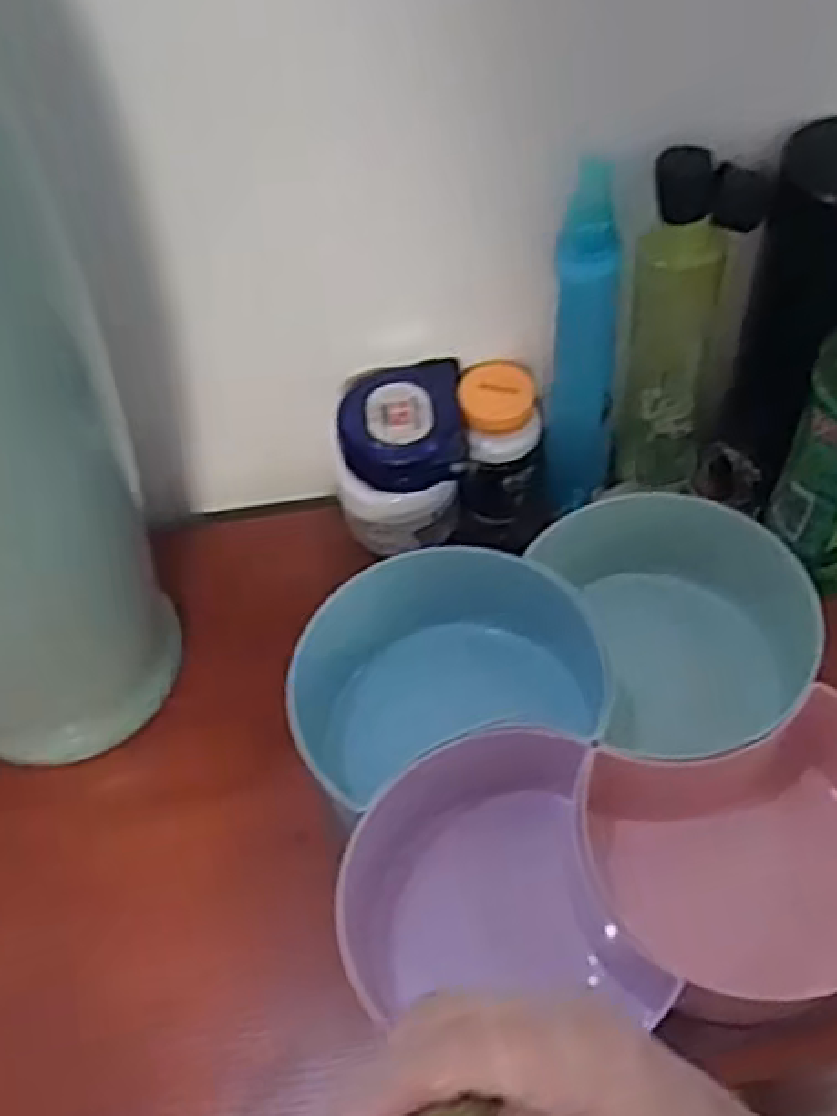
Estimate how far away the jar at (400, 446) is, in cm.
55.6
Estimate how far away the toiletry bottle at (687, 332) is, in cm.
52.1
